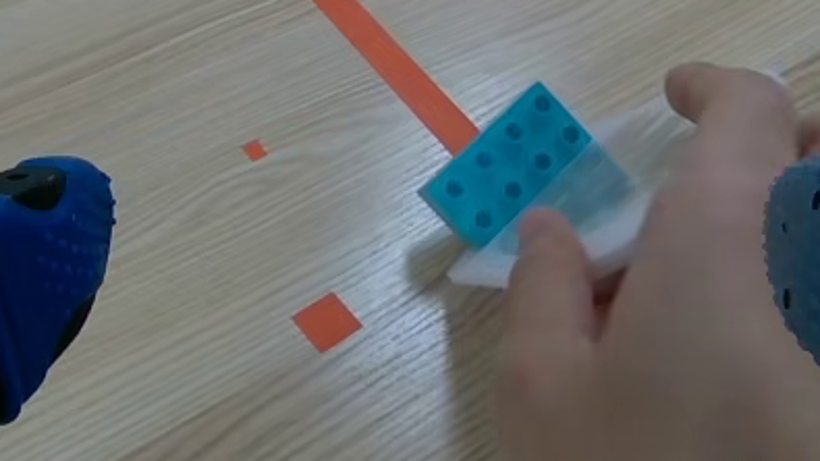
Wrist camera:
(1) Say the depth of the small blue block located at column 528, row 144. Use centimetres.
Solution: Looks like 32.3 cm.
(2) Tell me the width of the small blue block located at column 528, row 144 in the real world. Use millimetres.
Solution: Around 31 mm across.
